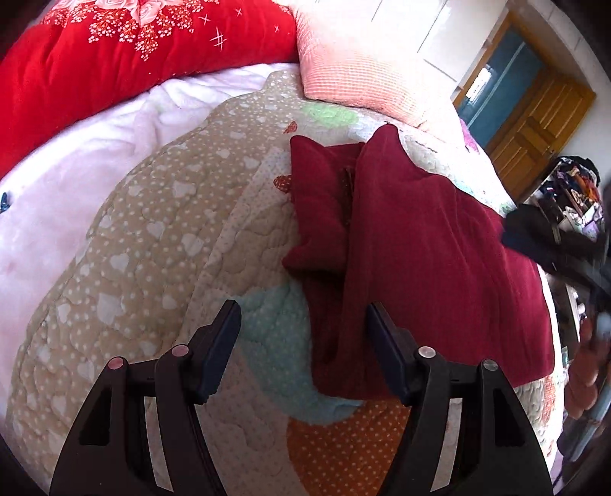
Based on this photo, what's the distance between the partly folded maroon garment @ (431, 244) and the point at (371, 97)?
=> 30.1 centimeters
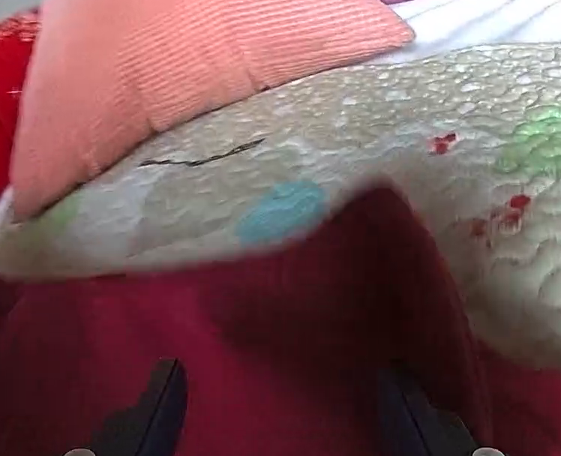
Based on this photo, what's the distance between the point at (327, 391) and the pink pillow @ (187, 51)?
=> 30.7 centimeters
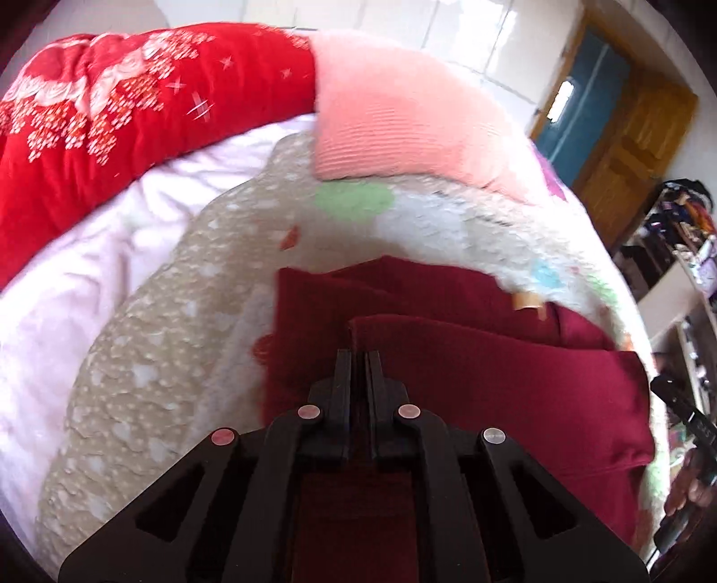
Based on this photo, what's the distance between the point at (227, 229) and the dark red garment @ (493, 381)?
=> 23.7 centimeters
